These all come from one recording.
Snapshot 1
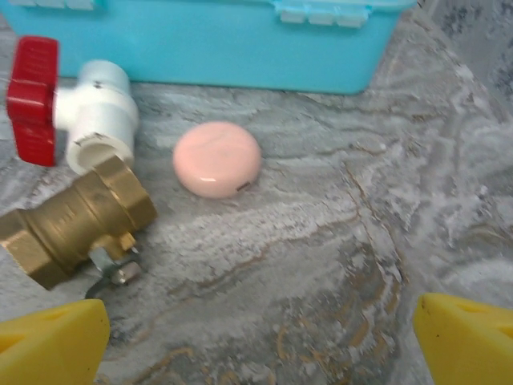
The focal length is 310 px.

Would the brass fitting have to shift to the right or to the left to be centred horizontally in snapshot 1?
right
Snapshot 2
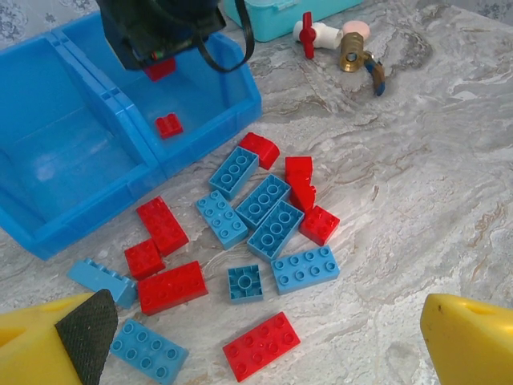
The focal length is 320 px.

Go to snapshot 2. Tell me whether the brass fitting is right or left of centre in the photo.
right
